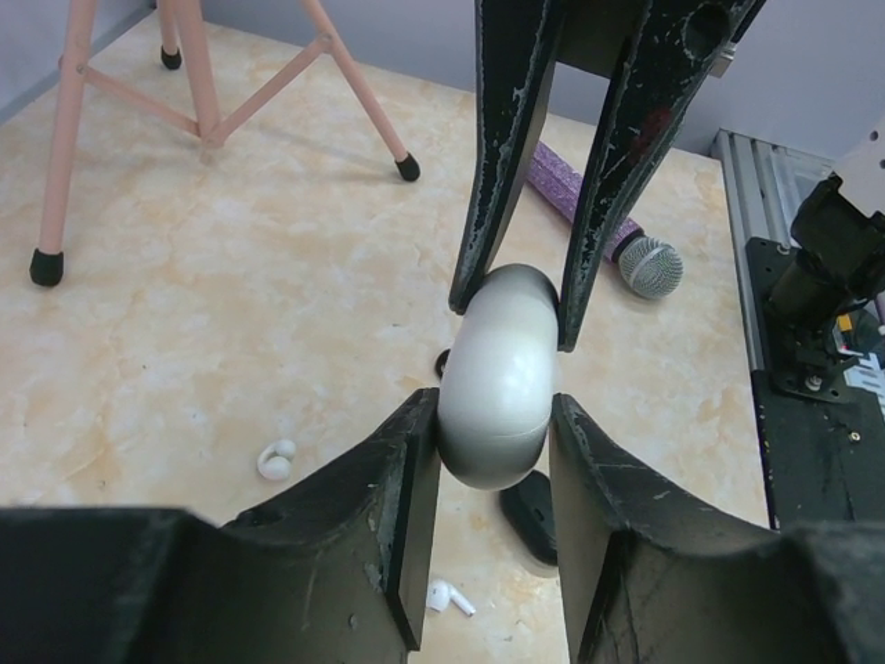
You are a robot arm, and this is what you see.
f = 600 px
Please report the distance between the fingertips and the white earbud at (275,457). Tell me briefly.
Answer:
The distance from the fingertips to the white earbud at (275,457) is 28.1 cm.
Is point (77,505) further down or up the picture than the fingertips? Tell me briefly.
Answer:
In the picture, point (77,505) appears further down.
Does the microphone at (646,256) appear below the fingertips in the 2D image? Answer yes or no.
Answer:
No.
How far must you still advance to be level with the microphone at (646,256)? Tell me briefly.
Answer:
Looking down the gripper's axis, the fingertips are behind the microphone at (646,256) by 30.8 cm.
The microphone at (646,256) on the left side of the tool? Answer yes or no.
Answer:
no
